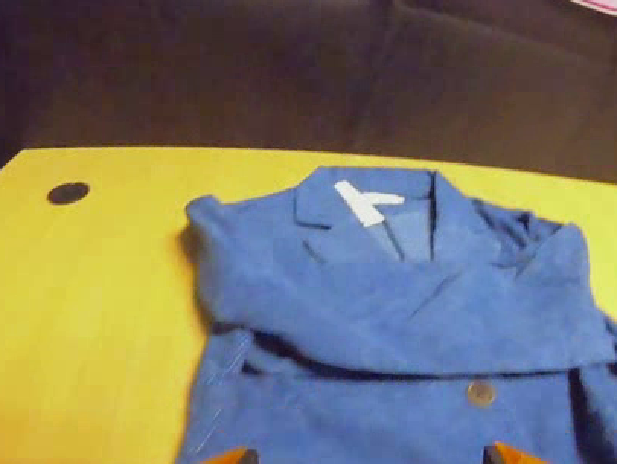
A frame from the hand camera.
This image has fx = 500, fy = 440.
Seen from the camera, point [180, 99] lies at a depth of 22.2 inches.
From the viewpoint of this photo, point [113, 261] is 17.2 inches away.
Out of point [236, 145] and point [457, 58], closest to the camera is point [457, 58].
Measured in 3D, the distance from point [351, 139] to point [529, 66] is 9.9 inches.
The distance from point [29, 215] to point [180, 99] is 9.2 inches.
